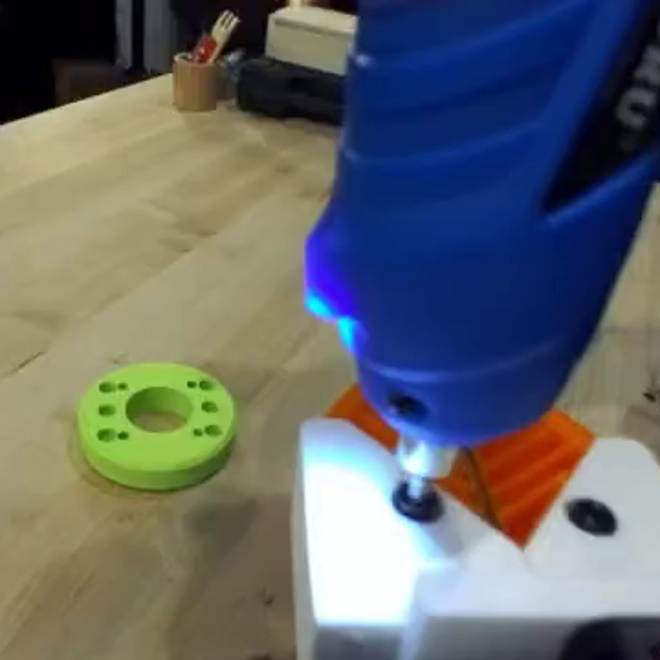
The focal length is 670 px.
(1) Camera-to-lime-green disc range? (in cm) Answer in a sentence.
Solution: The distance from the camera to the lime-green disc is 34.9 centimeters.
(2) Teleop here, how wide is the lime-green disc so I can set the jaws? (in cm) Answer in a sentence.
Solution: The span of the lime-green disc from edge to edge is 8.3 centimeters.
